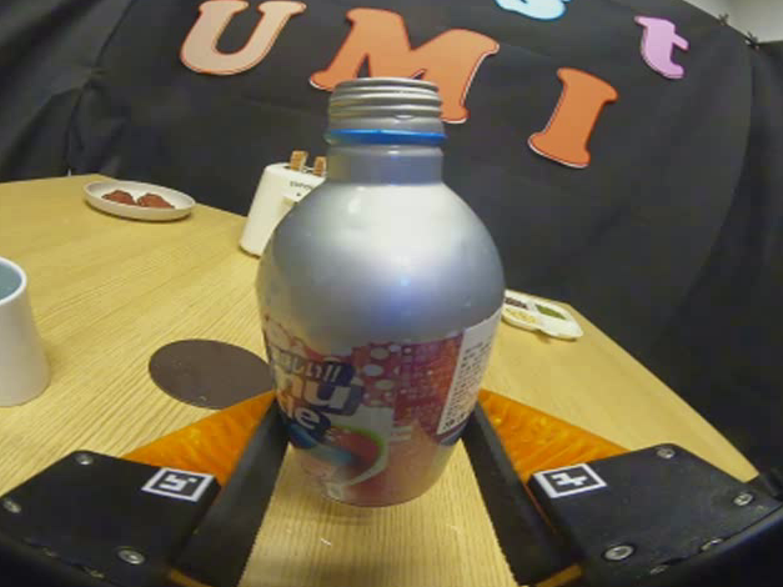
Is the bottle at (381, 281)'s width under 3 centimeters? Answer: nope
